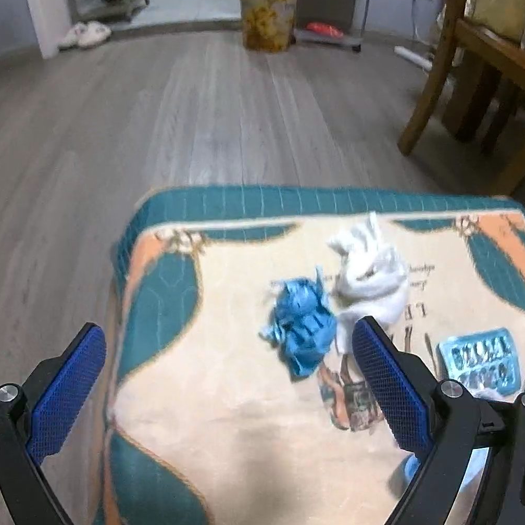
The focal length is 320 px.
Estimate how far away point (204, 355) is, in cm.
23.0
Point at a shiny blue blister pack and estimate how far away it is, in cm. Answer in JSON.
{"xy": [479, 358], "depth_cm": 20.7}
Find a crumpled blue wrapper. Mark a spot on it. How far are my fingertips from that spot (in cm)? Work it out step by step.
Where the fingertips would meet: at (231, 319), depth ≈ 13.1 cm
Crumpled blue wrapper: at (301, 327), depth ≈ 22.2 cm
Forward = object depth - fingertip depth = 22.2 - 13.1 = 9.1 cm
Right of the fingertips ≈ 5.1 cm
Down from the fingertips ≈ 3.2 cm
Distance = √(forward² + right² + down²) = √(9.1² + 5.1² + 3.2²) = 10.9 cm
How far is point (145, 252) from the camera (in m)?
0.287
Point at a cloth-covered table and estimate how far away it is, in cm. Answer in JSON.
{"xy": [230, 438], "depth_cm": 19.2}
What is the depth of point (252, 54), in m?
1.119
